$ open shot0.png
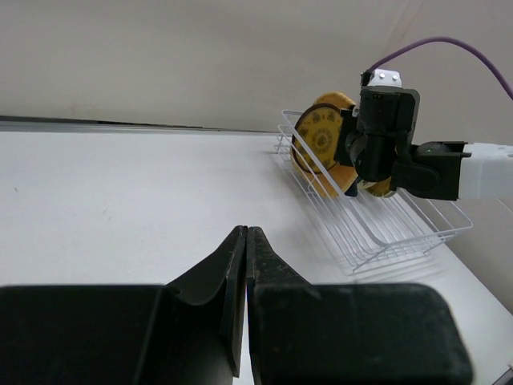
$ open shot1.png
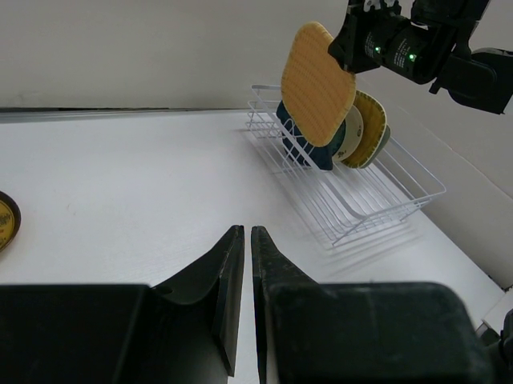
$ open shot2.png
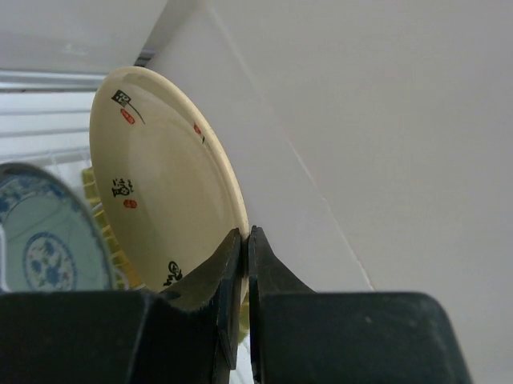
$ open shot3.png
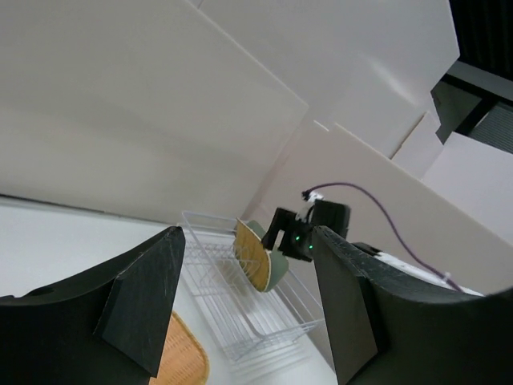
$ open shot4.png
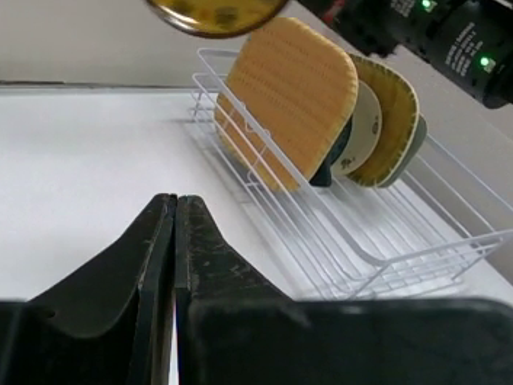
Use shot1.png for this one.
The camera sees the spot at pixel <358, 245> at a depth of 63.0 cm.
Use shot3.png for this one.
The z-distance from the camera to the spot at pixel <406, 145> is 179.5 cm.
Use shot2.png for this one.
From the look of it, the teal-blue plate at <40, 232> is 21.7 cm from the camera.
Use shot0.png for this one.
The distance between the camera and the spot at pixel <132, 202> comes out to 54.5 cm.
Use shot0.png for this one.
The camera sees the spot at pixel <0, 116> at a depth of 58.7 cm.
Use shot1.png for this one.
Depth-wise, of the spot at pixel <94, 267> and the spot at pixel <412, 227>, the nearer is the spot at pixel <94, 267>.
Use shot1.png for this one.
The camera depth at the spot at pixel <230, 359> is 10.4 cm.
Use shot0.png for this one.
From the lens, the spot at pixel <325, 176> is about 62.6 cm away.
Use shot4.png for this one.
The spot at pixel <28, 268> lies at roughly 53.5 cm from the camera.
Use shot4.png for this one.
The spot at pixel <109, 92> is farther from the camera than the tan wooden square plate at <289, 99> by 12.3 cm.
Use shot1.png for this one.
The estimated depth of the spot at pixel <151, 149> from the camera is 62.4 cm.
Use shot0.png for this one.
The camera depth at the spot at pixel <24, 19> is 50.3 cm.
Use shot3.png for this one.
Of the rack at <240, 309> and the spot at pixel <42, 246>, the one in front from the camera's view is the spot at pixel <42, 246>.
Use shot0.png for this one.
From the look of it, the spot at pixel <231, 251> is 10.8 cm from the camera.
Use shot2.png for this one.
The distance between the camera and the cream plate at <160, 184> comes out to 19.6 cm.
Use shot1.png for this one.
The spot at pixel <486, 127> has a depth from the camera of 69.3 cm.
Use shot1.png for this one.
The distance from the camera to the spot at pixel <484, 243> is 73.7 cm.
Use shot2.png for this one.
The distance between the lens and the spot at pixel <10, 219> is 21.9 cm.
